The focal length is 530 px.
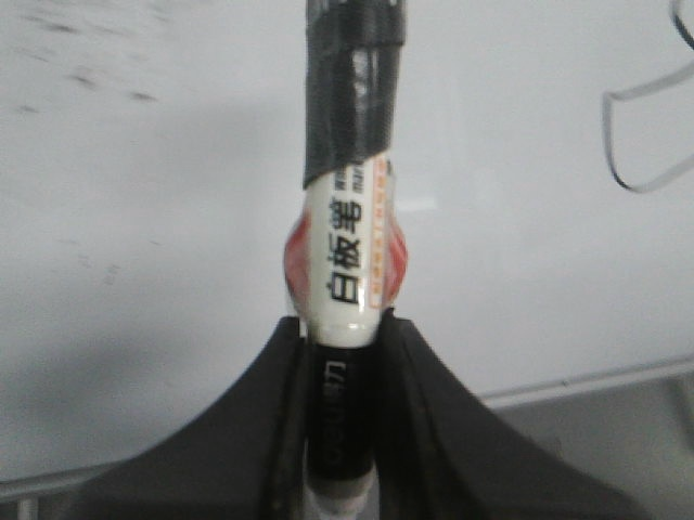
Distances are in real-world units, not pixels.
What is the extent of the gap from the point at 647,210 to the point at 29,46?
29.1 centimetres

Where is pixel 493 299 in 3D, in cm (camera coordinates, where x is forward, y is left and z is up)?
(30.3, -8.3, -3.6)

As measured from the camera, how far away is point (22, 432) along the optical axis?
28.9cm

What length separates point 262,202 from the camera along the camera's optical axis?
0.233 metres

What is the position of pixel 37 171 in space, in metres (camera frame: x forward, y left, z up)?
(0.203, 0.117, 0.024)

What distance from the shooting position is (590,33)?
0.222 meters

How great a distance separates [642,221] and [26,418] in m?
0.345

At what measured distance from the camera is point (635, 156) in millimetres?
264

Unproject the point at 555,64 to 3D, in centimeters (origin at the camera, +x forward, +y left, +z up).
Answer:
(22.7, -8.8, 7.3)

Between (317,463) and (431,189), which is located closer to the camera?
(317,463)

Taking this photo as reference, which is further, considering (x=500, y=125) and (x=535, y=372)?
(x=535, y=372)

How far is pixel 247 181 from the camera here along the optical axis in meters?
0.225

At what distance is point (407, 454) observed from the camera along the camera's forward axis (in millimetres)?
83

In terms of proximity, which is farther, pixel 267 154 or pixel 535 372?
pixel 535 372

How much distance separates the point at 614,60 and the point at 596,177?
0.193 ft

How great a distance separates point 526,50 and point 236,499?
21.3cm

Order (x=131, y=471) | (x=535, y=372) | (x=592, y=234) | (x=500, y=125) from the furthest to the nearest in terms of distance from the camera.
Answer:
(x=535, y=372), (x=592, y=234), (x=500, y=125), (x=131, y=471)

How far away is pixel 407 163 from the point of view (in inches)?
9.36

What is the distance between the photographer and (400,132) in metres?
0.228

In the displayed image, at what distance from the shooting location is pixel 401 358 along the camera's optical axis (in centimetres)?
10.1

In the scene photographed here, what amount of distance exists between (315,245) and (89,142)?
0.134 m

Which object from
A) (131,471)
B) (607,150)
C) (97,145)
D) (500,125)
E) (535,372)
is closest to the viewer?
(131,471)
